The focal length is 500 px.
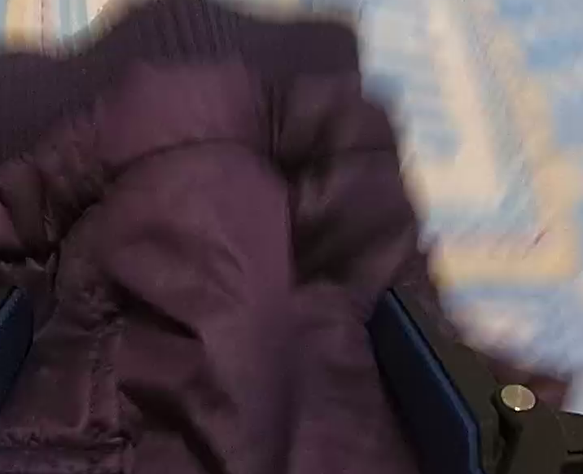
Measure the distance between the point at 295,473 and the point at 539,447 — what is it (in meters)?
0.04

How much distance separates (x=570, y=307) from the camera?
202 mm

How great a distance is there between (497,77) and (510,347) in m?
0.17

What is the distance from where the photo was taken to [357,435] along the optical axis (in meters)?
0.09

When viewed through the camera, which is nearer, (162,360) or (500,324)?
(162,360)

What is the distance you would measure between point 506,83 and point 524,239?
11.3 centimetres

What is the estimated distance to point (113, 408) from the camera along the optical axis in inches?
3.23

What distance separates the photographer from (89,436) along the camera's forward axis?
0.256 feet

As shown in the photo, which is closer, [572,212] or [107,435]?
[107,435]

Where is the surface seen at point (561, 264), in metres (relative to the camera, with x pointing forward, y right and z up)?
(0.214, 0.128, -0.017)

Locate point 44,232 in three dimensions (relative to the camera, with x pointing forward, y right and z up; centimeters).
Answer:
(11.1, -5.8, 0.0)

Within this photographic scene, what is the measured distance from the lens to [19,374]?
3.38 inches

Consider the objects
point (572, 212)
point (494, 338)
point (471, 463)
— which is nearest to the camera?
point (471, 463)

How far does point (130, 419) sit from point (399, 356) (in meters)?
0.05

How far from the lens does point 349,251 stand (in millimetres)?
113

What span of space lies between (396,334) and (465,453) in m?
0.03

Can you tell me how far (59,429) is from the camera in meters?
0.08

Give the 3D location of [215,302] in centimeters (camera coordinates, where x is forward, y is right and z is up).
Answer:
(8.9, -1.3, -1.2)

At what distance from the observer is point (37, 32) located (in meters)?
0.21

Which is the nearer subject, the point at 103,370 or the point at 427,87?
the point at 103,370

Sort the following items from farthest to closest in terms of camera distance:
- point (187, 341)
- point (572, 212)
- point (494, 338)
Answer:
point (572, 212), point (494, 338), point (187, 341)

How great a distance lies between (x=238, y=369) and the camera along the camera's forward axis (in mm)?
84

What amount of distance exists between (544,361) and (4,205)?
198mm
